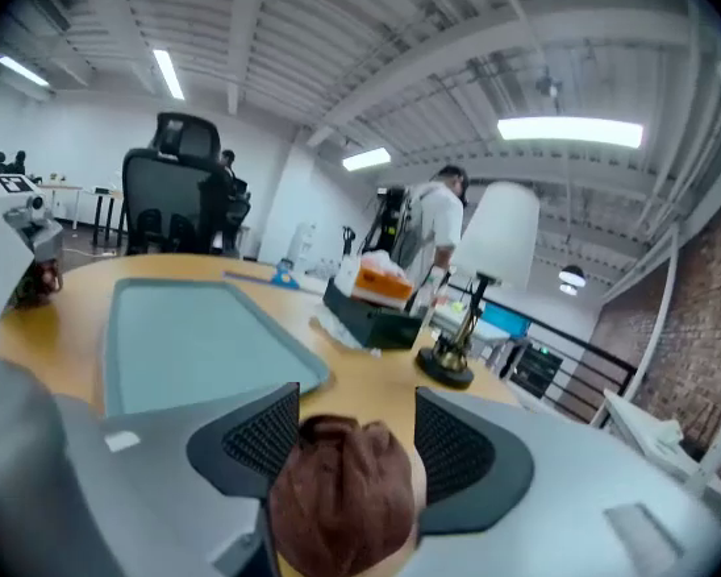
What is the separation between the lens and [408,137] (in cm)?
270.3

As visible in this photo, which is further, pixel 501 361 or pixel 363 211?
pixel 363 211

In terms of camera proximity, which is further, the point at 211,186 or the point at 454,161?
the point at 454,161

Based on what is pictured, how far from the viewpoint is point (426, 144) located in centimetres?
269.7

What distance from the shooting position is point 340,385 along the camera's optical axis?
25.3 cm

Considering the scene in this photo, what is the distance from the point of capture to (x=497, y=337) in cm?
104.5

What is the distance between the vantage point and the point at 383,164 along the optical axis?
390.2cm

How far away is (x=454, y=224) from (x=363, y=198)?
4114mm

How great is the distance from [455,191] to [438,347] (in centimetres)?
101.1

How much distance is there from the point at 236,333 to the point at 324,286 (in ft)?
1.53

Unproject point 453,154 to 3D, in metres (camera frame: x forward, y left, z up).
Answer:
(2.678, -1.479, 2.140)

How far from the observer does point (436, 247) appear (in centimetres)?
93.0

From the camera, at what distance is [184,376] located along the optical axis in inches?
6.23

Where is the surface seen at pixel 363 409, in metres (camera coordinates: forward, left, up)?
(0.224, -0.004, -0.150)

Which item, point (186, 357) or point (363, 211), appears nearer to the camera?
point (186, 357)

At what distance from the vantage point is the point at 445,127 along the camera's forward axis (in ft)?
7.05

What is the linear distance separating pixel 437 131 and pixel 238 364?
11.004 ft

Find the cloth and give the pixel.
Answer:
(342, 494)
